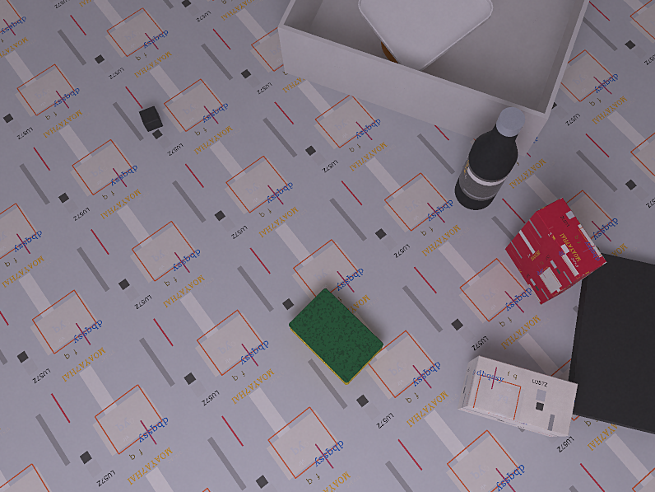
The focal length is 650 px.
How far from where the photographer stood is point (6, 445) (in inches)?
35.29

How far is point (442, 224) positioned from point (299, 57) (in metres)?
0.331

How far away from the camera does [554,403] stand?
818 millimetres

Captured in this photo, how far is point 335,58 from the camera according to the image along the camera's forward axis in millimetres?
956

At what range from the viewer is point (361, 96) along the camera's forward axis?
1.028 metres

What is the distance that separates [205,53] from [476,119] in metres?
0.450

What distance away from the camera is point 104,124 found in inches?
40.72

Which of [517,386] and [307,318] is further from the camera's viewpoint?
[307,318]

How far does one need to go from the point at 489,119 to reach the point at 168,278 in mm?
521

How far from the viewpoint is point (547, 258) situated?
2.746 ft

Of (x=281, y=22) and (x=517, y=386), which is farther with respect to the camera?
(x=281, y=22)

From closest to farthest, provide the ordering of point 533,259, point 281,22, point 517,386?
point 517,386 → point 533,259 → point 281,22

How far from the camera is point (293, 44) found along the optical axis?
0.964 meters

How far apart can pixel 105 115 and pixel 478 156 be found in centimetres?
58.8

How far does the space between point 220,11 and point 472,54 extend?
42.1 cm

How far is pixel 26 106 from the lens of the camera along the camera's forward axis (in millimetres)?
1047

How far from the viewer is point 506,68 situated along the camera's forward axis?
1.042m

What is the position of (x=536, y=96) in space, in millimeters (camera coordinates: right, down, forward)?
(327, -233, 1026)

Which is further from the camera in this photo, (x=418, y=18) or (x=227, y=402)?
(x=418, y=18)

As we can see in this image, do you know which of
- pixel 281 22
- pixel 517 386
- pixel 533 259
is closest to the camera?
pixel 517 386

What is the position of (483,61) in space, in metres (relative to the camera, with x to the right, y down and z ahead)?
(0.249, -0.295, 1.046)

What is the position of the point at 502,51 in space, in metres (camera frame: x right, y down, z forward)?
(0.281, -0.312, 1.051)

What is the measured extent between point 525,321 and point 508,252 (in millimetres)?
102
